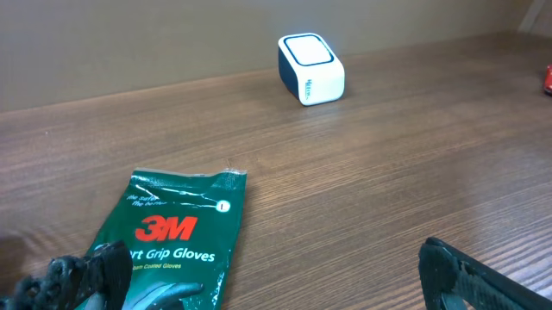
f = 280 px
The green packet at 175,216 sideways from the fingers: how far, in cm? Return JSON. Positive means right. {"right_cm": -10.1}
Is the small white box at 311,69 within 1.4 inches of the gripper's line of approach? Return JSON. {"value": false}
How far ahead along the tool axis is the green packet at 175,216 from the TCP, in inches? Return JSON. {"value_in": 6.0}
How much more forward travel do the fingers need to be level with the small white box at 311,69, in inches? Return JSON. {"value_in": 16.0}
